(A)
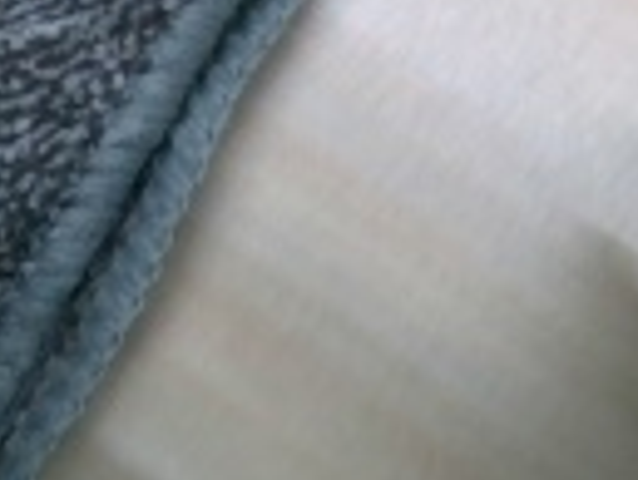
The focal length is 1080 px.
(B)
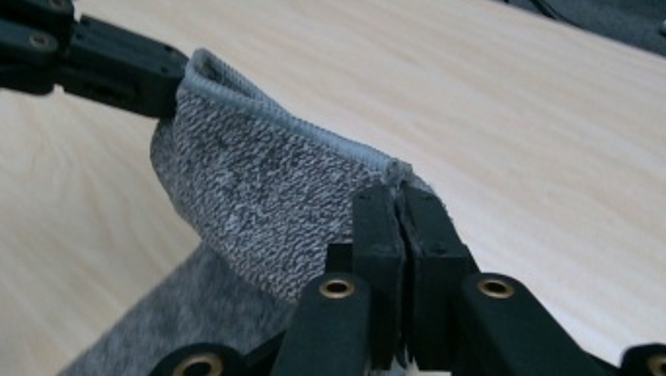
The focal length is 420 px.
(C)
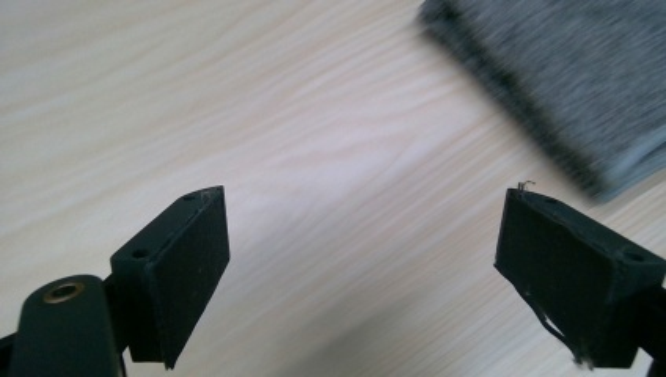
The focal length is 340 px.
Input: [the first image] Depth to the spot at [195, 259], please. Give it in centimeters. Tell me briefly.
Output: Somewhere near 11.0 centimeters.
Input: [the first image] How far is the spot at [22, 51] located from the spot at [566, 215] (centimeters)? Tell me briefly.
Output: About 5.9 centimeters.
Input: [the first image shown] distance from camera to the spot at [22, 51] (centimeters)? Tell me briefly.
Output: 11.0 centimeters.
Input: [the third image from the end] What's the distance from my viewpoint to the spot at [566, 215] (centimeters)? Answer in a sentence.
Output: The depth is 11.4 centimeters.
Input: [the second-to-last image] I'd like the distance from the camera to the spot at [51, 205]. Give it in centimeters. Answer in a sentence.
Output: It's 28.4 centimeters away.
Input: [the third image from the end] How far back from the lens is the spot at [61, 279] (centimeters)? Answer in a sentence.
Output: The spot at [61, 279] sits about 10.5 centimeters away.
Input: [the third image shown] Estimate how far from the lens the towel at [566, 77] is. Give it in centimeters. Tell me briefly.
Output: Close to 18.6 centimeters.
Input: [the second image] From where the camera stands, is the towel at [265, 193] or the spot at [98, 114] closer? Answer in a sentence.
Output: It's the towel at [265, 193].
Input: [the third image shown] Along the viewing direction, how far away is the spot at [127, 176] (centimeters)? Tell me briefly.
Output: Around 17.2 centimeters.
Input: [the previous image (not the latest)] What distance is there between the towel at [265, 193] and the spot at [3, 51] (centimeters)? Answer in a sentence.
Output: I'd say 9.1 centimeters.
